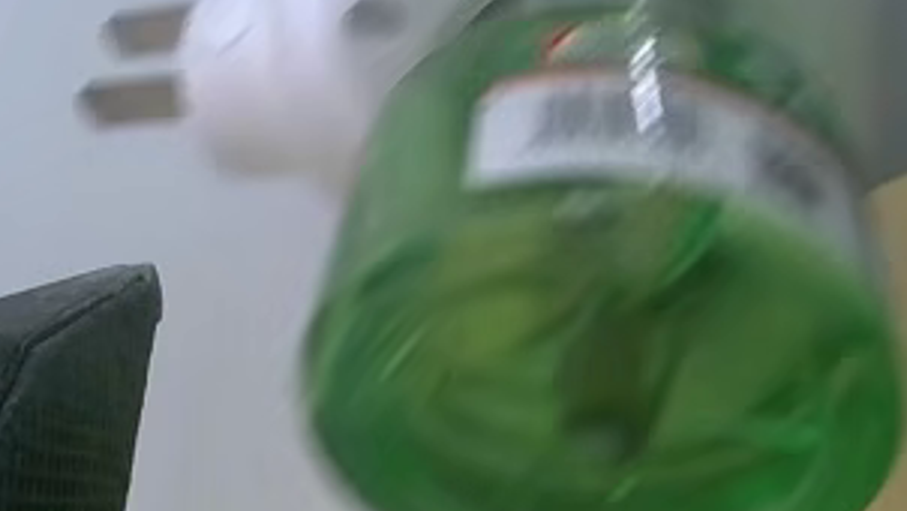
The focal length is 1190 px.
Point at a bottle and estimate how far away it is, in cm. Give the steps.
Location: (599, 350)
Edge pixels: (304, 349), (864, 224)
Span in the image = sqrt((864 - 304)^2 + (349 - 224)^2) = 574 px
Physical span: about 4.5 cm
Depth = focal length * physical span / span in the image = 1190 * 4.5 / 574 = 9.3 cm
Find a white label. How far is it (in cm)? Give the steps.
Location: (680, 130)
Edge pixels: (479, 109), (855, 187)
Span in the image = sqrt((855 - 479)^2 + (187 - 109)^2) = 384 px
Physical span: about 3.1 cm
Depth = focal length * physical span / span in the image = 1190 * 3.1 / 384 = 9.6 cm
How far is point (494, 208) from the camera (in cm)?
8.6
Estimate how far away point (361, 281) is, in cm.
8.9
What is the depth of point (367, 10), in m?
0.112
